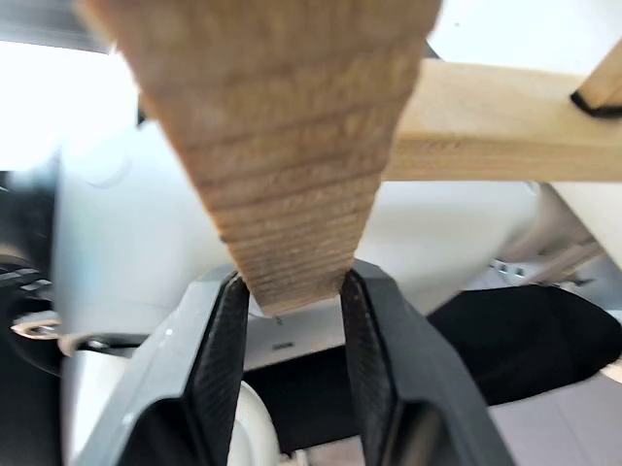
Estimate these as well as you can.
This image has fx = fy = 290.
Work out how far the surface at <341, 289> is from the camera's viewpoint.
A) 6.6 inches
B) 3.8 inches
B) 3.8 inches
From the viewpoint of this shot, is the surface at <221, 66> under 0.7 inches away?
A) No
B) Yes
A) No
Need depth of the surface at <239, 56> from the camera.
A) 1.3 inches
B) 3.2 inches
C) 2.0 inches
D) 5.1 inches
A) 1.3 inches
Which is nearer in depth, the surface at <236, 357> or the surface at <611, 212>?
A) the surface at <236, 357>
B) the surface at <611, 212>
A) the surface at <236, 357>
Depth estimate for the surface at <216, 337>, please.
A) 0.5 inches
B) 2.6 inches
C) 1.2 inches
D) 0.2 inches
B) 2.6 inches
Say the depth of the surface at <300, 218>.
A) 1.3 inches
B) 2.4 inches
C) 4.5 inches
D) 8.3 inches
B) 2.4 inches
